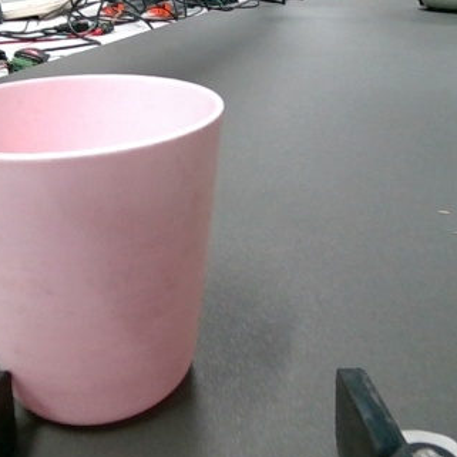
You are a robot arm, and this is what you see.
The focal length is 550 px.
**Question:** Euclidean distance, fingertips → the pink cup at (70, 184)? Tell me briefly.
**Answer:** 9.0 cm in a straight line.

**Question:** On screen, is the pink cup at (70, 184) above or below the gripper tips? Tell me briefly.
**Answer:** The pink cup at (70, 184) appears above the gripper tips in the frame.

